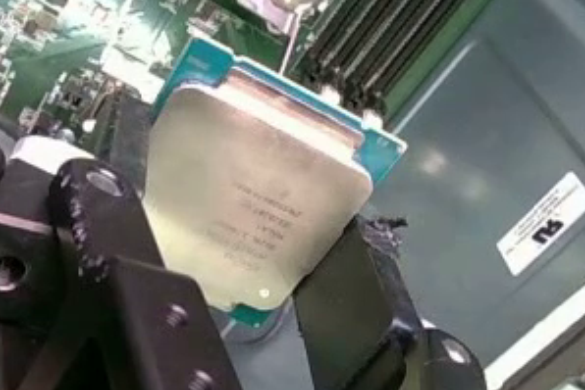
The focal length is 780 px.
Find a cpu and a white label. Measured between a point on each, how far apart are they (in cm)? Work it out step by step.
Cpu: pixel (258, 214), depth ≈ 14.8 cm
White label: pixel (542, 220), depth ≈ 21.8 cm
Gap in the image plane ≈ 8.7 cm
Depth gap = 21.8 − 14.8 = 7.0 cm
Straight-line distance = √(gap in the image plane² + depth gap²) = √(8.7² + 7.0²) = 11.2 cm
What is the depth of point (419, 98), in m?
0.31
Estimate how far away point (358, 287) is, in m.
0.14
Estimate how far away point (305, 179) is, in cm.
14.3
